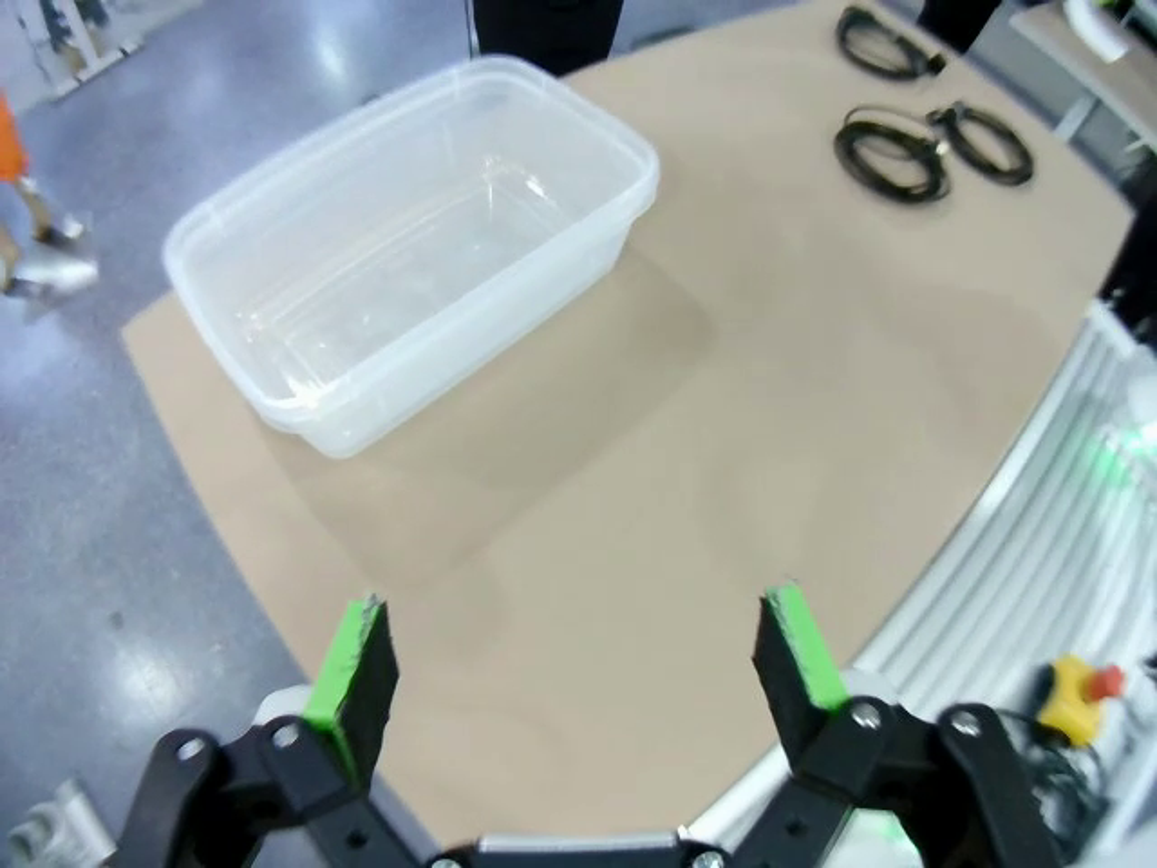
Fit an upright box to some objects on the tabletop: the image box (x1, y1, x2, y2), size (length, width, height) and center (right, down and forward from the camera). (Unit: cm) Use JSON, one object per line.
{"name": "clear plastic container", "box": [165, 58, 658, 458], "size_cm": [32.8, 21.9, 11.5], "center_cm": [-12.2, -14.2, 47.0]}

